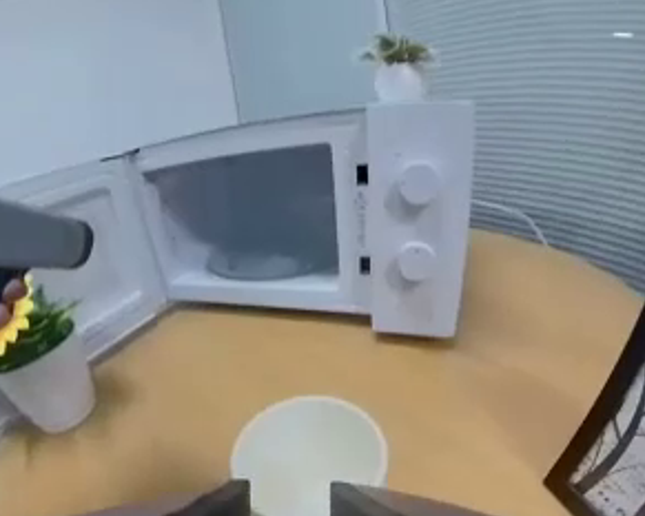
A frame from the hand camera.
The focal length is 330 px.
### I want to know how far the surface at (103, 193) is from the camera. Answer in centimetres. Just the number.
40.0

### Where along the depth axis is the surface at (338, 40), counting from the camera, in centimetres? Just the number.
121.5

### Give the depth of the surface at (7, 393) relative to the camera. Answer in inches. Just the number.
9.0

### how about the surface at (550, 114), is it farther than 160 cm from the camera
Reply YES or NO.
NO

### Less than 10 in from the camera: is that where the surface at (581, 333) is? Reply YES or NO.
NO

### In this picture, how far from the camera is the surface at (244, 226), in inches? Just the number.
28.6

